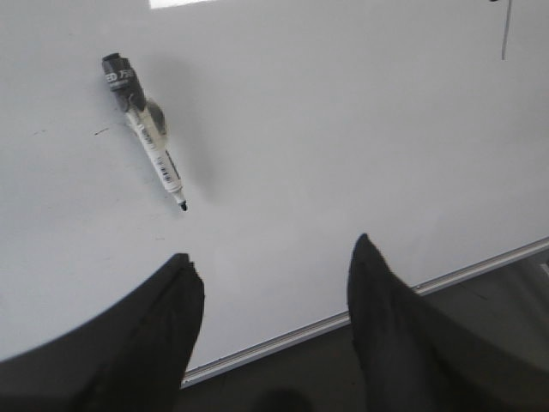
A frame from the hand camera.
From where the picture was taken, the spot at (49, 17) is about 306 millimetres away.
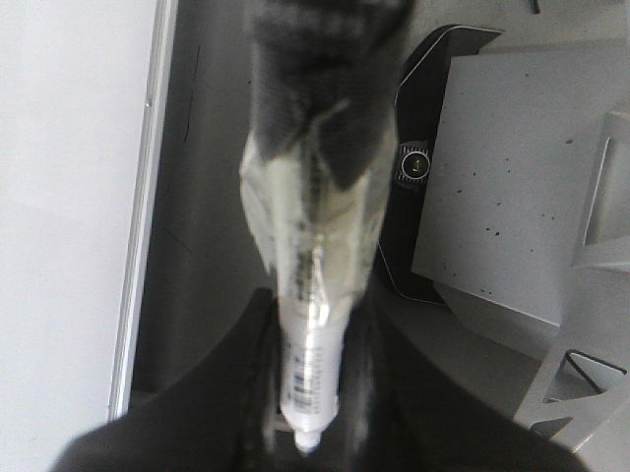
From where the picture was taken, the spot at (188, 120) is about 1017 millimetres away.
